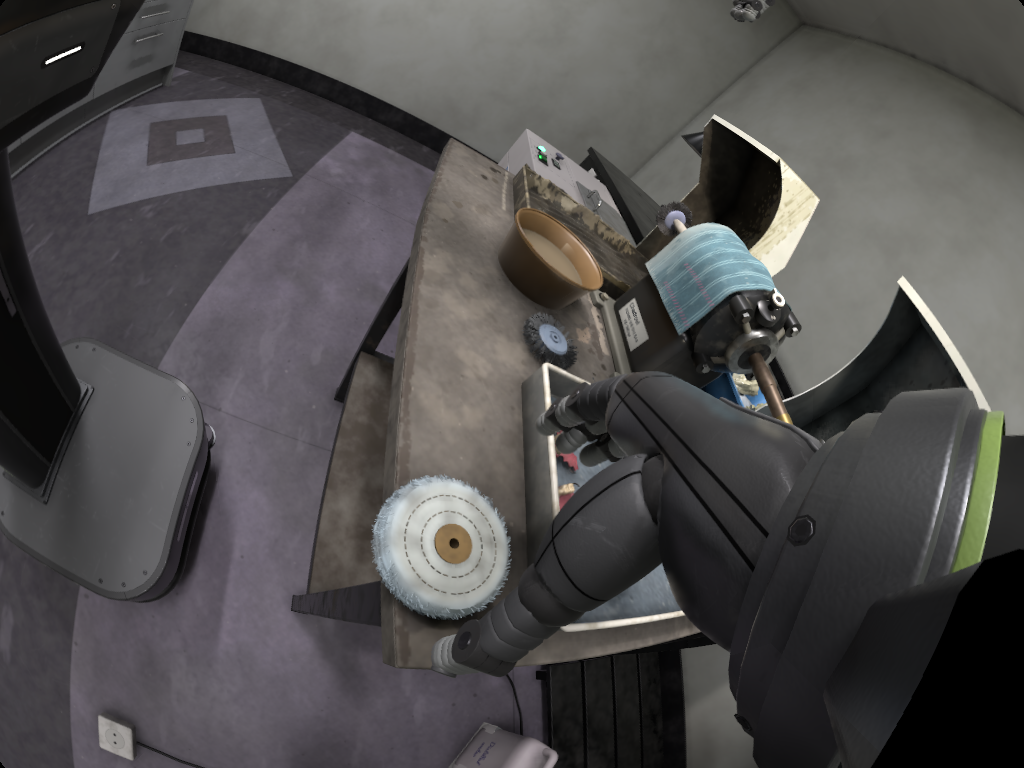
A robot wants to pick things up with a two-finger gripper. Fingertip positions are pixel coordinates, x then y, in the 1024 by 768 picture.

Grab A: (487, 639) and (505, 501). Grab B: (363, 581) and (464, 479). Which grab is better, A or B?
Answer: B

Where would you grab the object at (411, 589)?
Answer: [[411, 473], [468, 621]]

